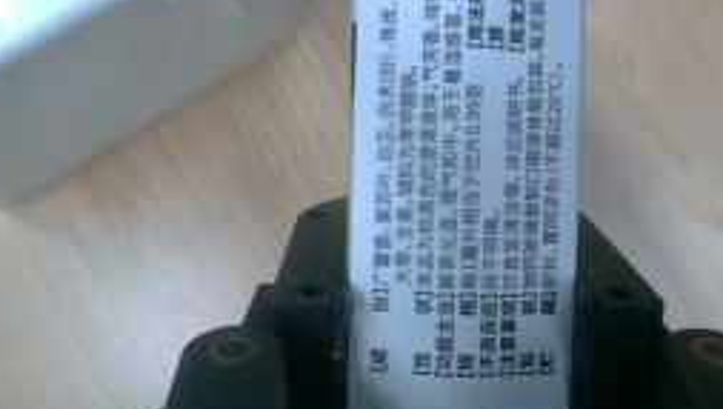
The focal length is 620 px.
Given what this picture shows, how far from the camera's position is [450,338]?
79 mm

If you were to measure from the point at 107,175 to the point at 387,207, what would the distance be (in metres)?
0.215

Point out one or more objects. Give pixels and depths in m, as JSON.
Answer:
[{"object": "box", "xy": [467, 167], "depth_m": 0.080}]

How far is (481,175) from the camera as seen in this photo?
8.0 centimetres

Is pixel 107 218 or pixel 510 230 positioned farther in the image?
pixel 107 218

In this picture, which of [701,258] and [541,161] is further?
[701,258]

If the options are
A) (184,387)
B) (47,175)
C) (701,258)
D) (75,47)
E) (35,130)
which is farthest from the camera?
(701,258)

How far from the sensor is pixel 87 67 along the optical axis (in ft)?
0.583

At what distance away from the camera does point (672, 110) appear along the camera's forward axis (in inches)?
10.87

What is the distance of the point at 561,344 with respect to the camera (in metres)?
0.080

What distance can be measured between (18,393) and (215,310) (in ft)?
0.290

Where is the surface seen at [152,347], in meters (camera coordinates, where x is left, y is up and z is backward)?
(0.088, -0.061, -0.261)

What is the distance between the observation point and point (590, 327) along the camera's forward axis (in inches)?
3.07

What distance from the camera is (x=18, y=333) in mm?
259

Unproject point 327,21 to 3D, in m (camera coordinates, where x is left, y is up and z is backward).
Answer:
(0.015, 0.079, -0.272)

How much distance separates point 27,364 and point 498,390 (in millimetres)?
243

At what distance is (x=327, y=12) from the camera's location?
10.71 inches
